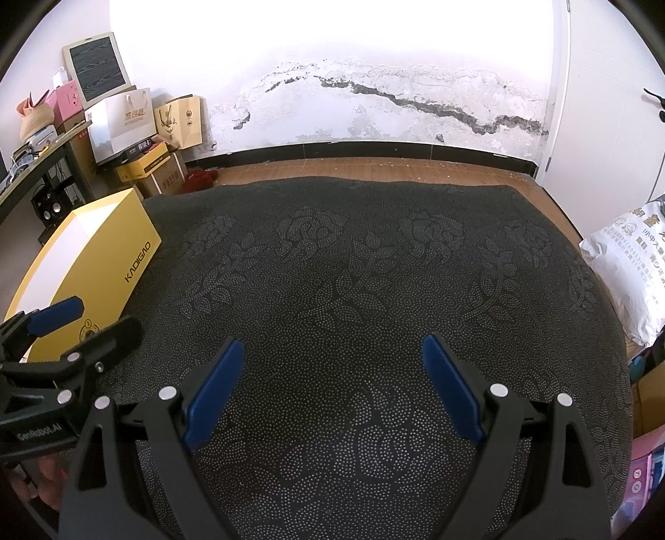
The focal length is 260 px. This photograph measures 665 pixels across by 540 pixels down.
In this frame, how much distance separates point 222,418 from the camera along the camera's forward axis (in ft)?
0.592

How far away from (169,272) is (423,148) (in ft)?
5.016

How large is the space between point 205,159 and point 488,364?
190.4 cm

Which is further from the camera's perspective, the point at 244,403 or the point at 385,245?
the point at 385,245

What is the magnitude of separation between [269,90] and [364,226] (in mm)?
1374

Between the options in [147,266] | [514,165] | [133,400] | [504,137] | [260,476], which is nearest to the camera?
[260,476]

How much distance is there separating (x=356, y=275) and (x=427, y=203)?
0.180m

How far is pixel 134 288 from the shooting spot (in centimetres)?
29.1

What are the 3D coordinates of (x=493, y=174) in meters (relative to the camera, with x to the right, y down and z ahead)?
(1.029, -0.613, 1.323)

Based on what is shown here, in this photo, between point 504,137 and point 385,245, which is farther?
point 504,137

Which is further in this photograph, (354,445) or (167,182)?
(167,182)

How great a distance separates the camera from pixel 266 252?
0.314 meters

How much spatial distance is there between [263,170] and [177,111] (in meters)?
0.696

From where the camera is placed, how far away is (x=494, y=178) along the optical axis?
1.281 m

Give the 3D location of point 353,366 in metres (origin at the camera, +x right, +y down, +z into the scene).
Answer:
(0.018, 0.083, 0.211)

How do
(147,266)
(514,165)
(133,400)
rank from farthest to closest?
(514,165) > (147,266) > (133,400)

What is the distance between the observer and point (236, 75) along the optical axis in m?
1.111

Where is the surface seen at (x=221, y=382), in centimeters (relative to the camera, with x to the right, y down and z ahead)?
(-4.2, 4.2, 8.4)

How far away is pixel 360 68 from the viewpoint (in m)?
1.071

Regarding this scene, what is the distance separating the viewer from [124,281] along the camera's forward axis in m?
0.267

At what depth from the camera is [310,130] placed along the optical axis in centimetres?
138.7

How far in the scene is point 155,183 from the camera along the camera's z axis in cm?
113.8

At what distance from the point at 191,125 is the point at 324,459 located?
5.657ft
